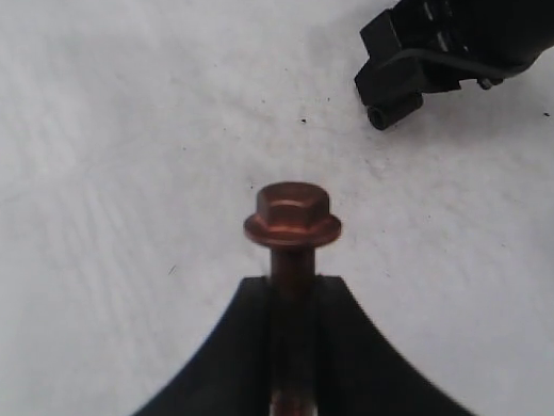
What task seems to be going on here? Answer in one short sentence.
A gripper seems to be holding or picking up a bolt.
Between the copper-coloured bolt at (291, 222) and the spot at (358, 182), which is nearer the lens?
the copper-coloured bolt at (291, 222)
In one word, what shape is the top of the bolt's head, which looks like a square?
Hexagonal
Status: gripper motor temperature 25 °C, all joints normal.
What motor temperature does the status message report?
25 °C
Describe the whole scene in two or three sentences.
A reddish-brown bolt with a hexagonal flanged head stands out at the lower centre, with blurry dark gripper parts around its shaft. Behind it is a pale, greyish-white surface with small dark specks. A black object with a short cylindrical piece sticking out is partly visible in the upper right corner.
